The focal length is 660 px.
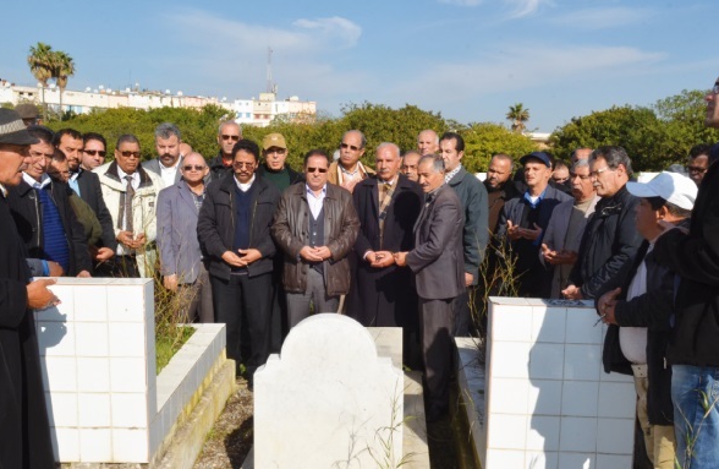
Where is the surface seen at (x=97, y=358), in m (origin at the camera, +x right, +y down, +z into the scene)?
(-1.44, 0.68, 3.63)

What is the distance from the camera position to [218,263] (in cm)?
586

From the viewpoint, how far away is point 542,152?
6879 millimetres

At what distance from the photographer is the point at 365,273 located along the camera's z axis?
20.3 ft

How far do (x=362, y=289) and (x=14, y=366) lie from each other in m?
3.63

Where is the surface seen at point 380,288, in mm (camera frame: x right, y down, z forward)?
(202, 507, 6218)

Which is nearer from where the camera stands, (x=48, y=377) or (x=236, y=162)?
(x=48, y=377)

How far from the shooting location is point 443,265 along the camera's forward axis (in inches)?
201

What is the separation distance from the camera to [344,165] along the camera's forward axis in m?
7.01

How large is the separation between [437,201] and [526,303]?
183 centimetres

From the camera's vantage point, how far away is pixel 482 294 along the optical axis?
23.8 feet

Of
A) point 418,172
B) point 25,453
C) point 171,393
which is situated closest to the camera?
point 25,453

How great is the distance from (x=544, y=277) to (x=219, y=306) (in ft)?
9.71

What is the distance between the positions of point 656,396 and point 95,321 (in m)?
2.83

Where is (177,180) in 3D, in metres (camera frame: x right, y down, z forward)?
(-1.78, -0.53, 6.53)

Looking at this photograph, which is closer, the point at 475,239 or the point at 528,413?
the point at 528,413

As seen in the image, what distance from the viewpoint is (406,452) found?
4.13 m

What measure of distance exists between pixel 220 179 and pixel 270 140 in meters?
0.87

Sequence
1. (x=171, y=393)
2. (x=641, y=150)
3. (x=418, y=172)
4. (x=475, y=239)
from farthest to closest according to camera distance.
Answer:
(x=641, y=150) > (x=475, y=239) > (x=418, y=172) > (x=171, y=393)

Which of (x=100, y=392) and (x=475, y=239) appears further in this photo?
(x=475, y=239)

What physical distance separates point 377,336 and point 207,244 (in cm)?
168

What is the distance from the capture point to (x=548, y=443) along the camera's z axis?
3512 mm

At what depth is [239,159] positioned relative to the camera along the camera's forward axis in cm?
586
